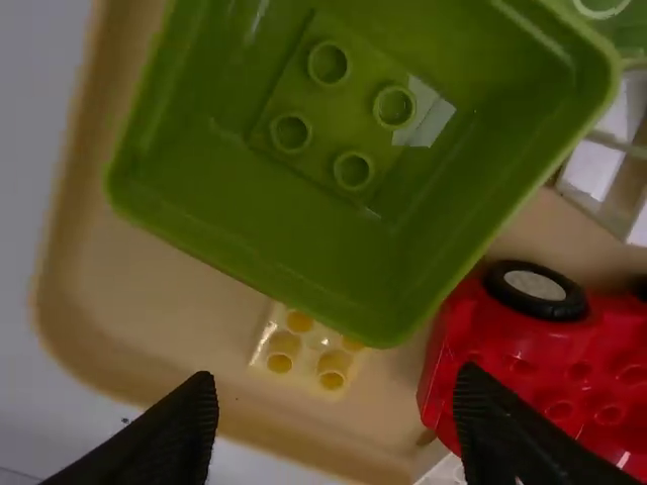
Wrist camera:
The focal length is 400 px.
**How far is the yellow brick at (305, 354) from where the picture was taken? Answer in millimetres. Spell it out.**
one hundred thirty-six millimetres

**Tell me how far it is between the green block at (334, 152) and the red wheeled block at (536, 354). Answer in millimetres. Spell it out.**
eighty-two millimetres

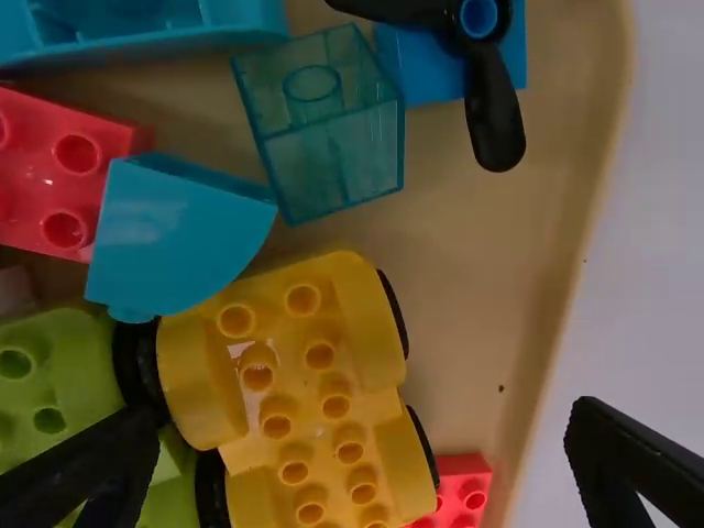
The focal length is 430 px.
**How far is the red studded block at (72, 175) from where the picture was taken? Answer in millimetres. Spell it out.**
ninety-two millimetres

**Tell me how far it is between the blue rounded block at (175, 237) and the black propeller at (494, 111). Answer in millimetres. Spell it out.**
seventy-six millimetres

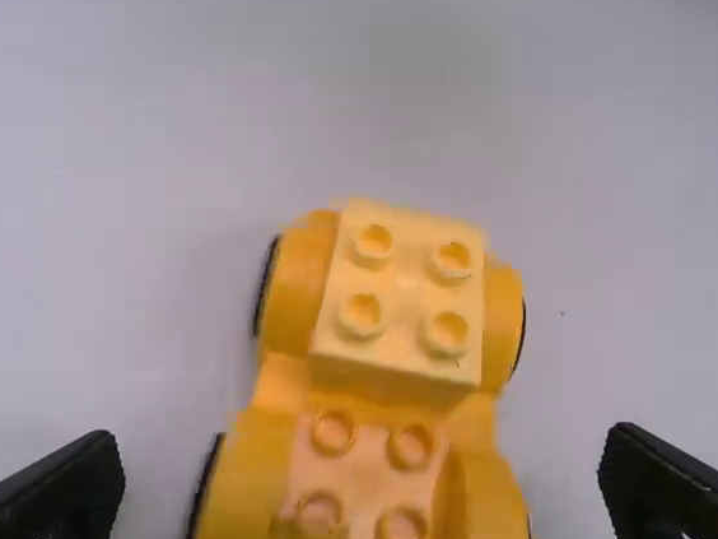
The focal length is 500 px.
**How far is the point at (60, 347) from where the picture was taken? Answer in millimetres. Spell it out.**
one hundred eighteen millimetres

**Tell me how far it is between the point at (322, 283) and the pale yellow sloped brick at (400, 297). Answer in millimetres. Spell it out.**
sixteen millimetres

